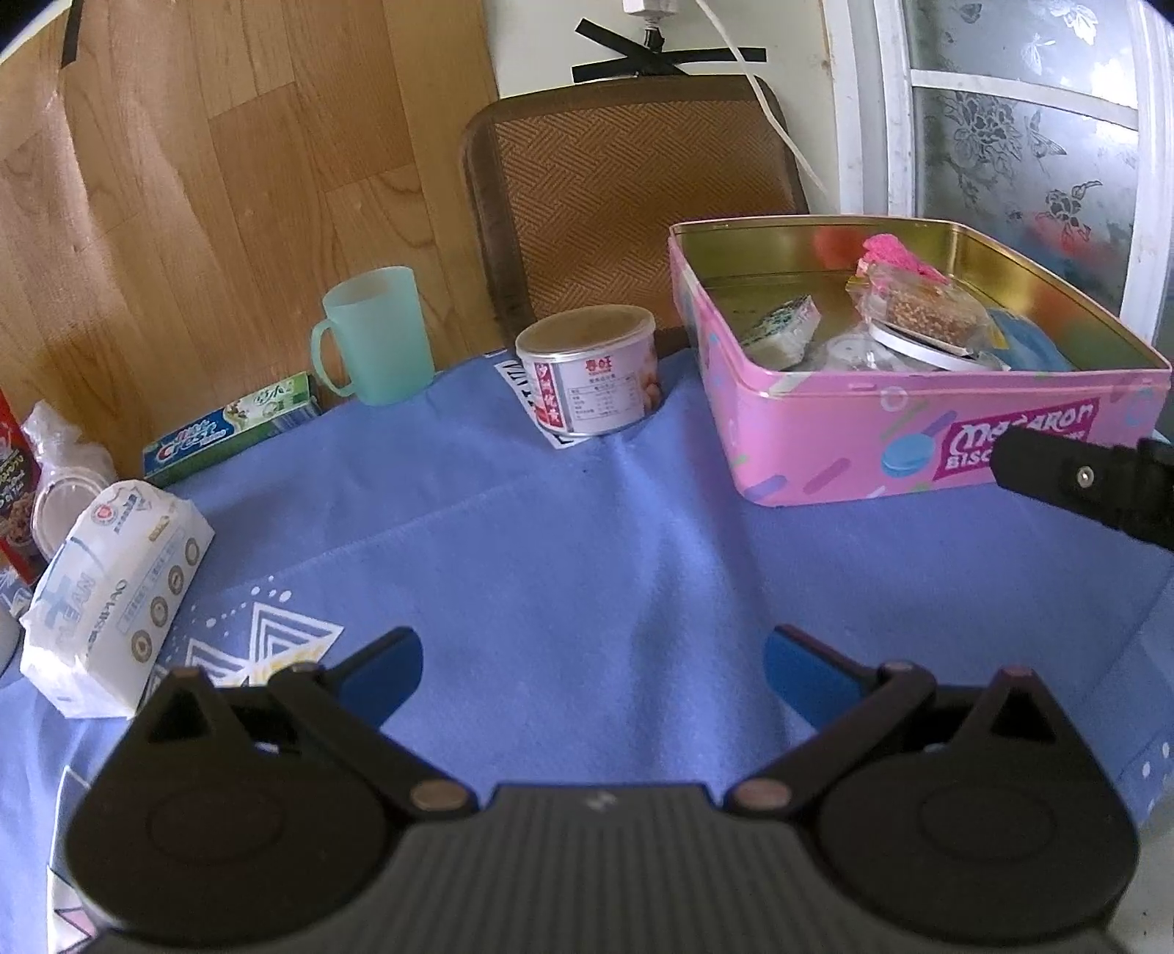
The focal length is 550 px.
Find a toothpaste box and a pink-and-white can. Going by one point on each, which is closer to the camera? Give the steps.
Toothpaste box: at (283, 405), depth ≈ 42.1 cm
Pink-and-white can: at (588, 362), depth ≈ 29.3 cm
Depths: 29.3 < 42.1
Answer: pink-and-white can
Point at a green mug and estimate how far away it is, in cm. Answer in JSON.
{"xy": [373, 312], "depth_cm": 38.4}
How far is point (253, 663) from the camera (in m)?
0.219
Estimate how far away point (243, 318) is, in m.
0.422
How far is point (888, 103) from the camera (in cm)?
45.7
